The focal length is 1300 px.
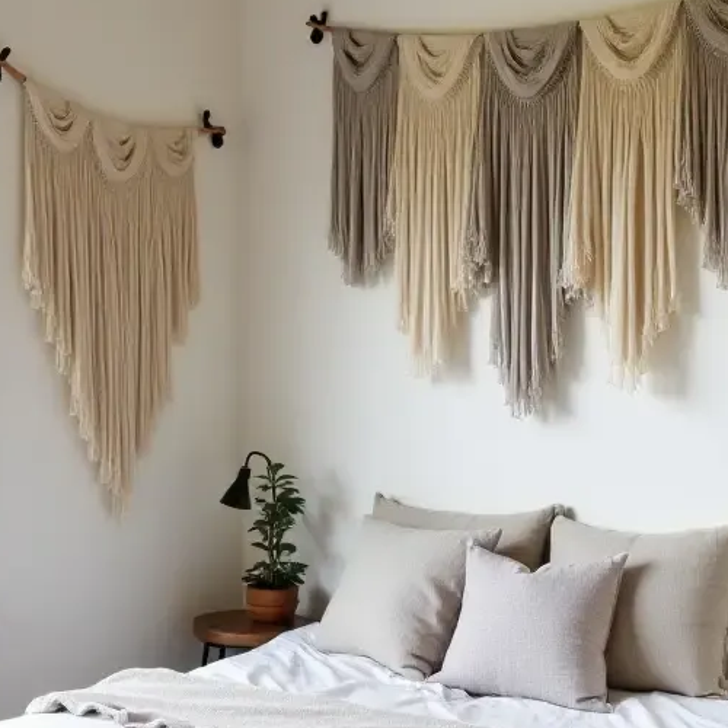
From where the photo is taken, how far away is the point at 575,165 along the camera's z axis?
3.78m

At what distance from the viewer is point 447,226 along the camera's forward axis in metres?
4.03

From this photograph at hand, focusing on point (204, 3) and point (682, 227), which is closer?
point (682, 227)

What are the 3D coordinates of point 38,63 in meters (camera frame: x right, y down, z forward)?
(-0.98, -0.90, 3.86)

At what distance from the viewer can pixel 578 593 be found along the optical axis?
330 centimetres

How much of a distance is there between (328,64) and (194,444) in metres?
1.34

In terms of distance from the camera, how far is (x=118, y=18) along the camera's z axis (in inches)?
161

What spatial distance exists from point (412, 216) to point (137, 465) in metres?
1.18

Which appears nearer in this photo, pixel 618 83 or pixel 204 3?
pixel 618 83

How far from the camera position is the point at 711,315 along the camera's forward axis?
11.9ft

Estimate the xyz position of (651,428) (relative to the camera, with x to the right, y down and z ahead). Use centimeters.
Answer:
(80, 18, 373)

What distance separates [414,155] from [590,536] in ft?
4.28

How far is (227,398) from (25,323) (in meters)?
0.89

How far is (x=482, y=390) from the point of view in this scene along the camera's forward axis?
4012mm

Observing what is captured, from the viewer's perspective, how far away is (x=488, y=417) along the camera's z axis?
4.00m

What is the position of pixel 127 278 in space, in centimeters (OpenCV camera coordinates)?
(-75, -27, 409)

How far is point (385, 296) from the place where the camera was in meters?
4.21

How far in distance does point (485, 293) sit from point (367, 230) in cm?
46

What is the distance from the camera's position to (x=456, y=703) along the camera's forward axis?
10.4 ft

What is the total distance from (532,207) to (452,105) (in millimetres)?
443
